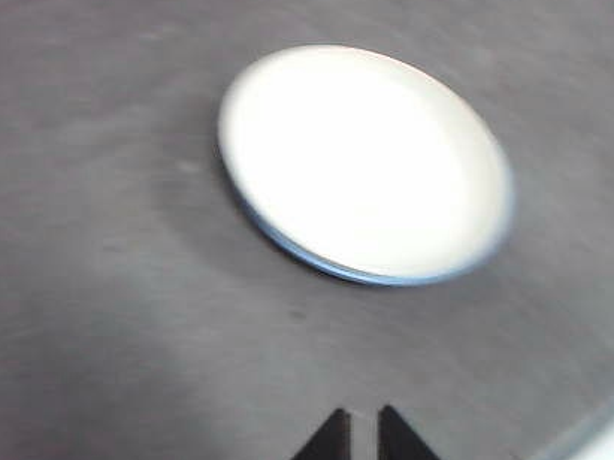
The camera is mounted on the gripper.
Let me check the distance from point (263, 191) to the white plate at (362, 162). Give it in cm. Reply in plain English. Between point (263, 191) and the white plate at (362, 162), the distance is 8.2 centimeters.
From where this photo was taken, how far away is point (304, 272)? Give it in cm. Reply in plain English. Looking through the camera, point (304, 272) is about 44.8 centimeters away.
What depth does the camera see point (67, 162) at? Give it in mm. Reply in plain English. In camera coordinates, point (67, 162) has a depth of 475 millimeters.
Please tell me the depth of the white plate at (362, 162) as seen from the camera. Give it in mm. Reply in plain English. The z-distance from the camera to the white plate at (362, 162) is 498 millimeters.
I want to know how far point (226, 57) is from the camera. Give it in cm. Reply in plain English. The depth of point (226, 57) is 55.8 centimeters.
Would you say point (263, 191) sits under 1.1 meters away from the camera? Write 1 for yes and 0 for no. 1
